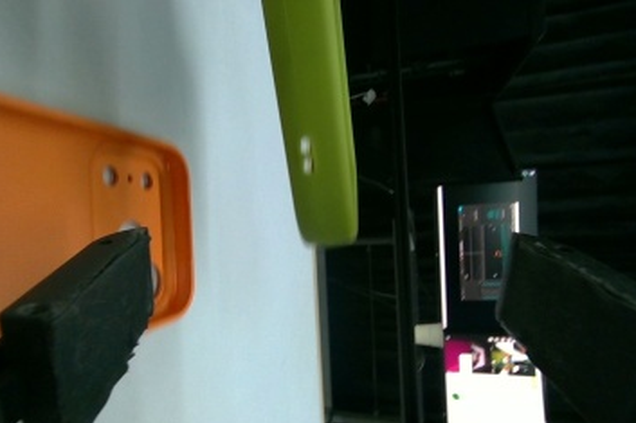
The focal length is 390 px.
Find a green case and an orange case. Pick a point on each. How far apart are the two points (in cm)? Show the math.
Green case: at (303, 22), depth ≈ 8.3 cm
Orange case: at (11, 202), depth ≈ 11.0 cm
Gap across the image ≈ 9.0 cm
Depth gap = 11.0 - 8.3 = 2.7 cm
Total distance = √(gap across the image² + depth gap²) = √(9.0² + 2.7²) = 9.4 cm
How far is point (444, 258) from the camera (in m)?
1.416
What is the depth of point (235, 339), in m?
0.242
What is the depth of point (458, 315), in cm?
142.3
